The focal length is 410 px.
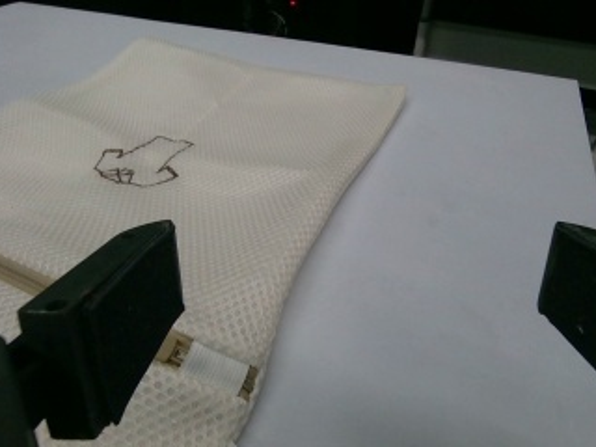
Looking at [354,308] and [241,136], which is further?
[241,136]

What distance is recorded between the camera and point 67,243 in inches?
9.26

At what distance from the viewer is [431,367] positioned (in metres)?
0.178

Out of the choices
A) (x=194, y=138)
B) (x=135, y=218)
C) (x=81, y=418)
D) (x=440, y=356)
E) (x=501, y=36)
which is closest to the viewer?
(x=81, y=418)

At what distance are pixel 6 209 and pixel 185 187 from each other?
106 millimetres

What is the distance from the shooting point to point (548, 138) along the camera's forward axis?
1.049 feet

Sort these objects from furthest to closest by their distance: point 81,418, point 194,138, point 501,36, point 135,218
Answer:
point 501,36 > point 194,138 > point 135,218 > point 81,418

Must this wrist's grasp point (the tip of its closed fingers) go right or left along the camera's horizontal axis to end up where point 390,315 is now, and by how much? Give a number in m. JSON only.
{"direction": "right", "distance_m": 0.030}

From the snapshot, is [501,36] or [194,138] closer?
[194,138]

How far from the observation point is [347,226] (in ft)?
0.807

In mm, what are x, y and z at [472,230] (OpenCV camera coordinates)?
(107, 4, 242)

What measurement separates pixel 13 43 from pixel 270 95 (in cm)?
34.0

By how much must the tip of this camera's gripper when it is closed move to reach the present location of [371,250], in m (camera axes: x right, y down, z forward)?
(0.027, 0.009, 0.119)

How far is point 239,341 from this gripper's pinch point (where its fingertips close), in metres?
0.099

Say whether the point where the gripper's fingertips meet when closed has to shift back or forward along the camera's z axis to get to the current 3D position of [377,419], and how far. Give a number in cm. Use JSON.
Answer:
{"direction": "forward", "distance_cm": 5.1}

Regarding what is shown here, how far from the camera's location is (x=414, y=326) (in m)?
0.193

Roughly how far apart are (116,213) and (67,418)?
0.208 m

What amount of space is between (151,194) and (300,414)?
172mm

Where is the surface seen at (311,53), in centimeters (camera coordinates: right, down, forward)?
(1.7, -19.7, 46.8)

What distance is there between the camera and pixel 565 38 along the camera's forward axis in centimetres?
148.9

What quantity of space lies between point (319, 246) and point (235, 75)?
244mm

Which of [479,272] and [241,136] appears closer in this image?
[479,272]

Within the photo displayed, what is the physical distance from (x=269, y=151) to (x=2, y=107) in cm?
23.8

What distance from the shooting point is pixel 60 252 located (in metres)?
0.230

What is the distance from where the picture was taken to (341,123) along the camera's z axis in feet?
1.089

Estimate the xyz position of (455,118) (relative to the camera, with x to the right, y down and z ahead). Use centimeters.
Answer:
(13.8, -9.2, 34.6)

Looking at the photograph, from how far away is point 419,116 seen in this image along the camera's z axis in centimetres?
34.9
